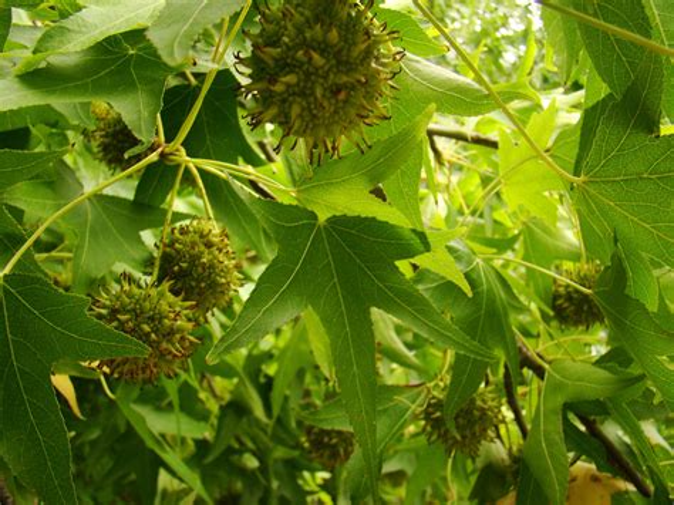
Q: Report the depth value at the sunlit leaf seen at (343, 300).
Options: 0.293 metres | 0.416 metres
A: 0.416 metres
Q: Could you estimate how far the spiky seed pod seen at (147, 327) is from the camera?
Options: 0.253 metres | 0.423 metres | 0.708 metres
A: 0.423 metres
Q: Estimate depth: the point at (371, 68).
Options: 0.368 metres | 0.209 metres | 0.118 metres
A: 0.368 metres
